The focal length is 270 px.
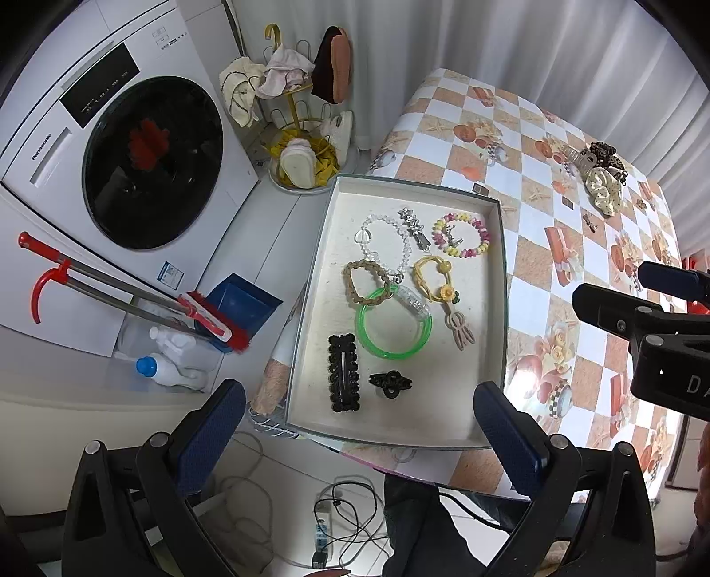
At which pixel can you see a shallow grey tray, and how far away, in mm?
[504,284], 273 mm

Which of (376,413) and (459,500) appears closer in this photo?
(376,413)

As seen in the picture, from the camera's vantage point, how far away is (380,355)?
27.5cm

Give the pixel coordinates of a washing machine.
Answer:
[133, 156]

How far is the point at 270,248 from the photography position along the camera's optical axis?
974mm

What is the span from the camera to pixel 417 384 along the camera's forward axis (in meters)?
0.28

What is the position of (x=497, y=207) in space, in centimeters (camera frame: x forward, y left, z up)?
(30.4, -17.9, 12.3)

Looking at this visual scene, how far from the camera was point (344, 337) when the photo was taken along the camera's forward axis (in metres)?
0.29

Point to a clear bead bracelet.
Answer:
(382, 220)

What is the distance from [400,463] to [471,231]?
0.29 meters

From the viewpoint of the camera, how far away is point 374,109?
2.667 ft

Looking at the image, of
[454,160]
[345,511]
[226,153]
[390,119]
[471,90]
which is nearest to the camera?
[454,160]

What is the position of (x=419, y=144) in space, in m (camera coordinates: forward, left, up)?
(0.374, -0.097, 0.250)

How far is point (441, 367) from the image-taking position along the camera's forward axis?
0.28 m

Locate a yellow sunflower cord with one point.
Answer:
(446, 293)

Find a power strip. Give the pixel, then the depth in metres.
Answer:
(324,528), 0.659 metres

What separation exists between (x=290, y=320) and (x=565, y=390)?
360 millimetres

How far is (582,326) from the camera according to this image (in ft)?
0.94

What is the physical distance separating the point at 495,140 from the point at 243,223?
37.04 inches

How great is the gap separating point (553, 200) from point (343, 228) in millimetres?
349

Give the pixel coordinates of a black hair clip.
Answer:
(343, 373)

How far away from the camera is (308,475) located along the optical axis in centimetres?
74.5

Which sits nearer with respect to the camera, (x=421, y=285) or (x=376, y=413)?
(x=376, y=413)
